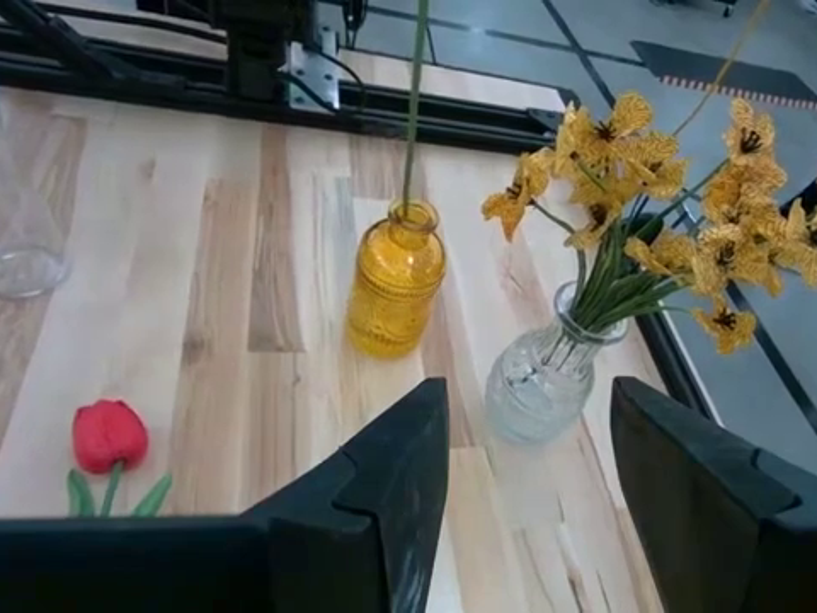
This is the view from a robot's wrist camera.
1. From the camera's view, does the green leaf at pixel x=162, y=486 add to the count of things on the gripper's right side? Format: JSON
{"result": "no"}
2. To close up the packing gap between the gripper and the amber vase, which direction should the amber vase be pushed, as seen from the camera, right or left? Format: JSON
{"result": "right"}
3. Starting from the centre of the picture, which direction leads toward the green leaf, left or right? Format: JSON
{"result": "left"}
